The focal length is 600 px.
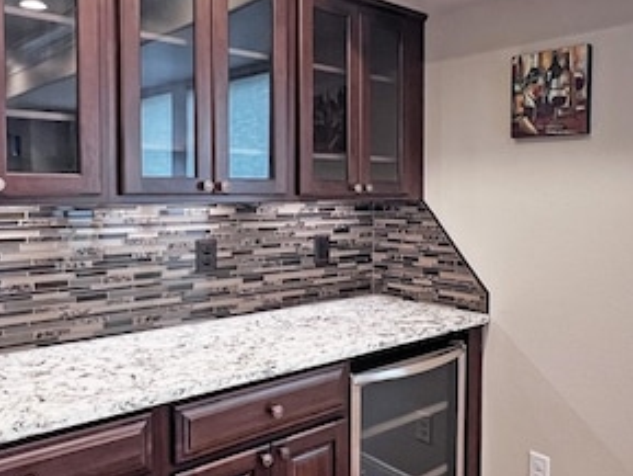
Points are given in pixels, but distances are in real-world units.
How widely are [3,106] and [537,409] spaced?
2029 millimetres

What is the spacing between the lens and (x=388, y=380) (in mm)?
2109

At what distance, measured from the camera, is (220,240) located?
2.38 meters

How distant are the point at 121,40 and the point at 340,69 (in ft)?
2.82

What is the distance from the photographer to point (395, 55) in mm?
2518

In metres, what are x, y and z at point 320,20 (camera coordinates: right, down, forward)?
(0.03, -0.82, 2.26)

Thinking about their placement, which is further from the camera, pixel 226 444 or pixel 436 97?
pixel 436 97

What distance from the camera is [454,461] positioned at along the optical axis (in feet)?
7.96

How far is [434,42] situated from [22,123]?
166 cm

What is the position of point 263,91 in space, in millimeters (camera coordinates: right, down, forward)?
(-174, -517, 2121)

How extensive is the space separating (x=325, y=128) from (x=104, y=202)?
2.86ft

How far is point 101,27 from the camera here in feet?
5.79

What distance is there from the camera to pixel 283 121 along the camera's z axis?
84.9 inches

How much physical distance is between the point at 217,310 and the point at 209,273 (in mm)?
150

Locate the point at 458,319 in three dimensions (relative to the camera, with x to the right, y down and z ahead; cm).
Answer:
(57, 32, 236)

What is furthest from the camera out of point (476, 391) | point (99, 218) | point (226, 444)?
point (476, 391)

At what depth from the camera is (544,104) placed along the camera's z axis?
7.06 ft

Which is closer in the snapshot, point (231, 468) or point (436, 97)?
point (231, 468)

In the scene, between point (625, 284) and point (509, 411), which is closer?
point (625, 284)

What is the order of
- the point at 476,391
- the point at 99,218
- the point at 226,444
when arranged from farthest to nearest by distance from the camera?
1. the point at 476,391
2. the point at 99,218
3. the point at 226,444

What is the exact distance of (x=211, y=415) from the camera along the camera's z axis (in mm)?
1688

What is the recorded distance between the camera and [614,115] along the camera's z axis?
6.43 ft

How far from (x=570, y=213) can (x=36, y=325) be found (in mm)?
1824
